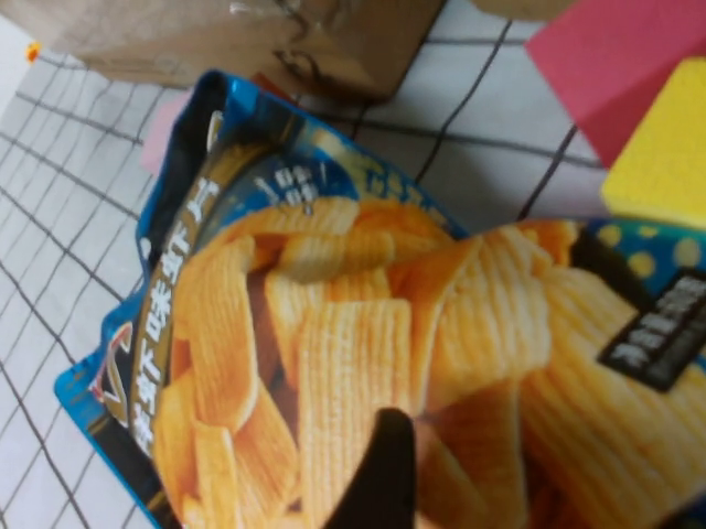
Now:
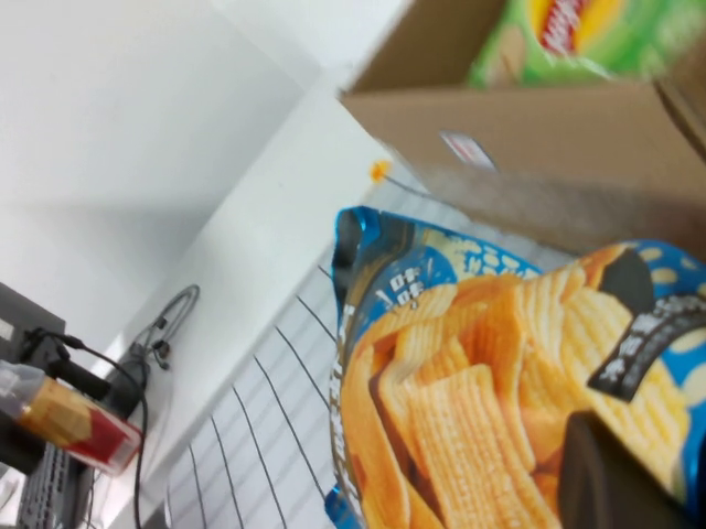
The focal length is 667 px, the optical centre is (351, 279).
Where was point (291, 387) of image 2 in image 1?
out of view
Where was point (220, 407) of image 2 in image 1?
out of view
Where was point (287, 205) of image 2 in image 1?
out of view
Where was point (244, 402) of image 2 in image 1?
out of view
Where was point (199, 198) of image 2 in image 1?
out of view
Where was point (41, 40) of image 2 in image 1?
out of view
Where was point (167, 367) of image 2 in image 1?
out of view
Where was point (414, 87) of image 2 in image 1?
out of view
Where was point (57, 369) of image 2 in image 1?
out of view
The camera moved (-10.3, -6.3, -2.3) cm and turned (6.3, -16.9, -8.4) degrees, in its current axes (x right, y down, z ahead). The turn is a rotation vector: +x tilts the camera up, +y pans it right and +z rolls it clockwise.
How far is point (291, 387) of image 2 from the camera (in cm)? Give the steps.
In image 1: out of view, so can't triangulate
Estimated depth ≈ 62.8 cm
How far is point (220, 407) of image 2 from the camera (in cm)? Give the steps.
In image 1: out of view, so can't triangulate
Estimated depth ≈ 72.9 cm
